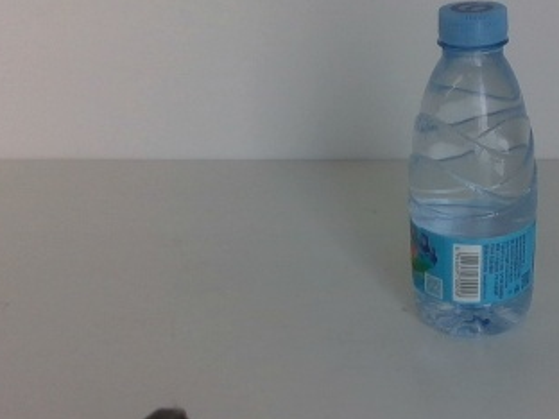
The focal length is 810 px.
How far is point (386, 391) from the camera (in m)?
0.38
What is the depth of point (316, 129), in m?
0.62
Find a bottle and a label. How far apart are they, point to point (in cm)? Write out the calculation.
Bottle: at (470, 163), depth ~ 36.5 cm
Label: at (470, 271), depth ~ 38.5 cm
Difference in the image plane ~ 4.9 cm
Depth difference = 38.5 - 36.5 = 2.0 cm
Straight-line distance = sqrt(difference in the image plane**2 + depth difference**2) = sqrt(4.9**2 + 2.0**2) = 5.3 cm
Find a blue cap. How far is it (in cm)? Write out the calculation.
Location: (473, 20)
Opposite edges: (439, 25), (506, 25)
Span in the image = 506 - 439 = 67 px
True span ~ 2.9 cm
Depth = focal length * true span / span in the image = 810 * 2.9 / 67 = 35.1 cm
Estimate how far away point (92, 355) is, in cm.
41.6
